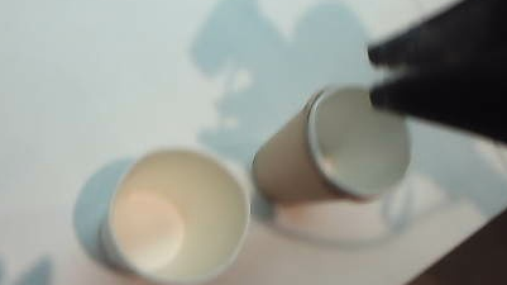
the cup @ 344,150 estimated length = 104 mm
